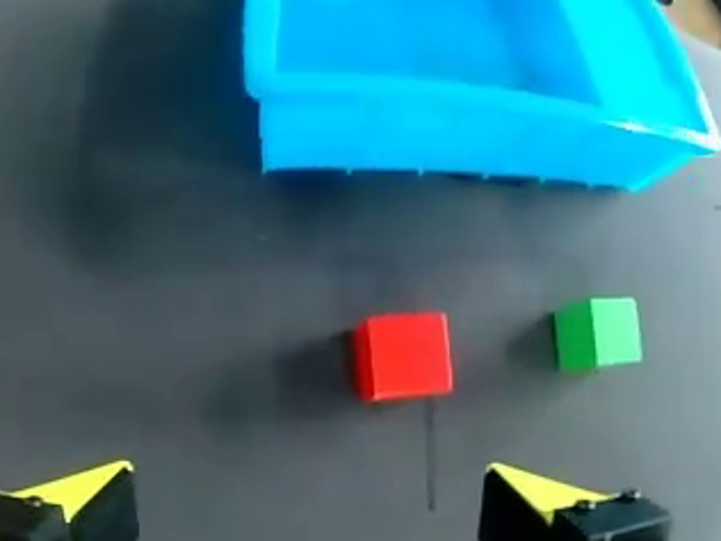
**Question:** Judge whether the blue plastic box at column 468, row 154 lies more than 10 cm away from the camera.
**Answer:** yes

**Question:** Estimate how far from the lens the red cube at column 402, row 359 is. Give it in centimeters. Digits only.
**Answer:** 17.1

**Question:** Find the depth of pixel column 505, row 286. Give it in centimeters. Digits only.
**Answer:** 21.8

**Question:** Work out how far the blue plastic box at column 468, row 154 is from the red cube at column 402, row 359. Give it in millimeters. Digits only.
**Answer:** 96

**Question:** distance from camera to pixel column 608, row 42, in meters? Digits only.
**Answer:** 0.254

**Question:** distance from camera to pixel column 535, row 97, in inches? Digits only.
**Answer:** 6.4

